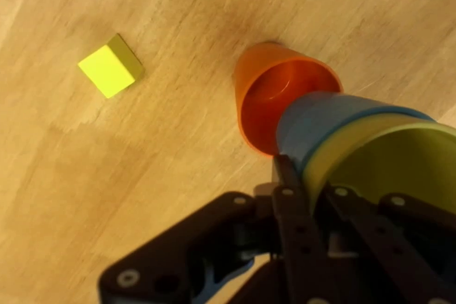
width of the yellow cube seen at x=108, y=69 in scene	4 centimetres.
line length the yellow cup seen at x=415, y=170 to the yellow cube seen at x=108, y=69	22 centimetres.
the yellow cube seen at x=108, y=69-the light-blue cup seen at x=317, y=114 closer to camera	The light-blue cup.
